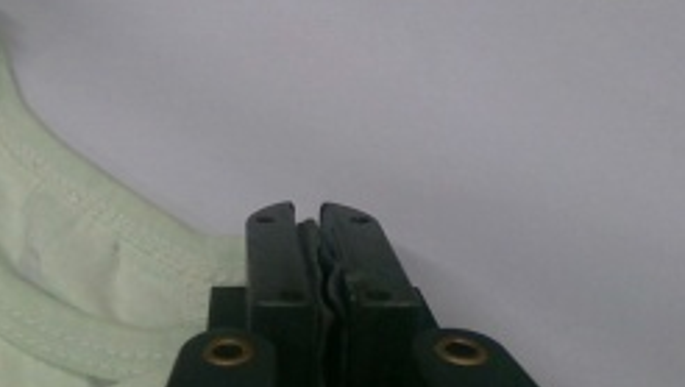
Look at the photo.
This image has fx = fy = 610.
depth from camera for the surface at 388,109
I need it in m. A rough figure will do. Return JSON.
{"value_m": 0.14}
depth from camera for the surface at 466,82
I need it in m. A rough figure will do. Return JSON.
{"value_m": 0.15}
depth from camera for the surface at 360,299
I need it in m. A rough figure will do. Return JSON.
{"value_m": 0.07}
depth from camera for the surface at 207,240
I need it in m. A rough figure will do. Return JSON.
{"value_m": 0.10}
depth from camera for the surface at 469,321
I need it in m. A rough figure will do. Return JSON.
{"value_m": 0.12}
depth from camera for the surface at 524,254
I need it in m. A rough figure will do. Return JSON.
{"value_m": 0.12}
